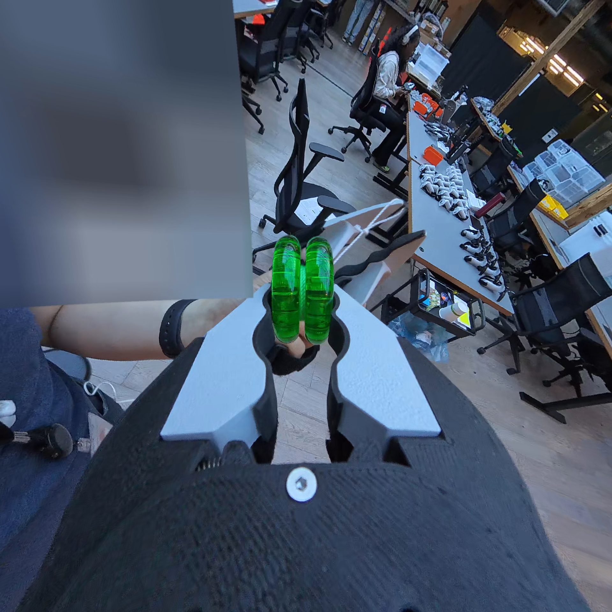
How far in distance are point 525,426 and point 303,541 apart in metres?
3.064

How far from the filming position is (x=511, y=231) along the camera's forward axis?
9.367ft

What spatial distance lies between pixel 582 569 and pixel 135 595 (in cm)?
309.9

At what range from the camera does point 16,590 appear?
187 mm

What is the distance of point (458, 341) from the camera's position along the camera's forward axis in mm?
2423

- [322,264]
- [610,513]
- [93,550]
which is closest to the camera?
[93,550]

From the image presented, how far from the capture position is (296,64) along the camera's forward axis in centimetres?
430.4

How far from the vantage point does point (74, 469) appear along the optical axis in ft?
0.749

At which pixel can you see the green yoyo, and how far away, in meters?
(301, 289), 0.119 meters

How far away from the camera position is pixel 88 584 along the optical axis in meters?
0.039

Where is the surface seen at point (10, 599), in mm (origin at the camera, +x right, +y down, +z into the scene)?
(-211, 210, 184)

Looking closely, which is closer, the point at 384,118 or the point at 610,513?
the point at 610,513

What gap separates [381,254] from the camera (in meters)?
0.207

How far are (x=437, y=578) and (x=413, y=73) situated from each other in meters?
5.923

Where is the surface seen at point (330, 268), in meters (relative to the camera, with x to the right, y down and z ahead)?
(0.011, -0.017, 0.115)

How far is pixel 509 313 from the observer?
4.934 ft

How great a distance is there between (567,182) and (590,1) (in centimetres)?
481.9

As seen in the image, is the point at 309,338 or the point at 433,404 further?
the point at 309,338
